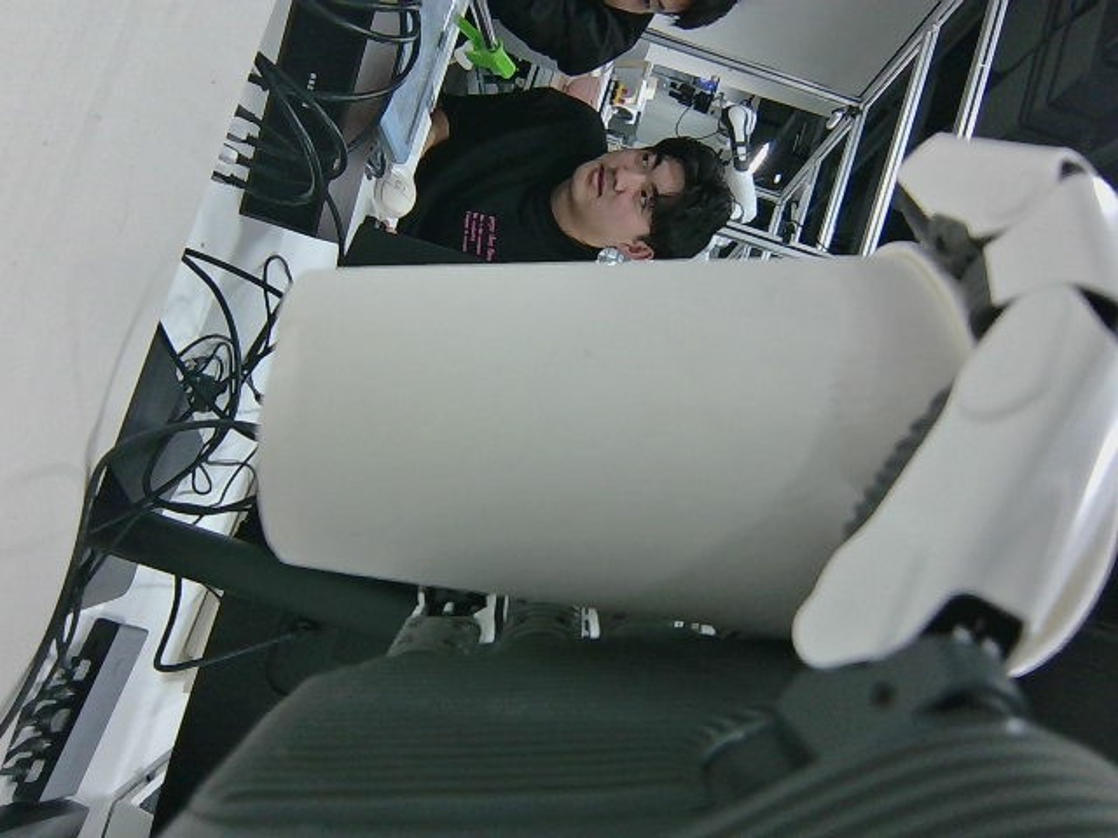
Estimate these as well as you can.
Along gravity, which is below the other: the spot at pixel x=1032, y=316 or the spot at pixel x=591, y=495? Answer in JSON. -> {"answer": "spot at pixel x=591, y=495"}
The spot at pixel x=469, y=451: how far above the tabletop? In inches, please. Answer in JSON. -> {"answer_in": 8.5}
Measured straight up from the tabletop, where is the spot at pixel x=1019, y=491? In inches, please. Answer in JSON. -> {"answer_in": 10.8}
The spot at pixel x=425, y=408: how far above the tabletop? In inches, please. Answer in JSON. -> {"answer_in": 8.2}
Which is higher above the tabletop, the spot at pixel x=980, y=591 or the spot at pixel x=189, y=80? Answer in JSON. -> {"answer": "spot at pixel x=980, y=591"}
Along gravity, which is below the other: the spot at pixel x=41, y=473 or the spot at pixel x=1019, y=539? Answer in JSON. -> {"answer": "spot at pixel x=41, y=473"}
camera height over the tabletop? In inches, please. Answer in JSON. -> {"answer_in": 9.0}
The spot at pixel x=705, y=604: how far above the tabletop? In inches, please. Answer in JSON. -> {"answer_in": 10.2}
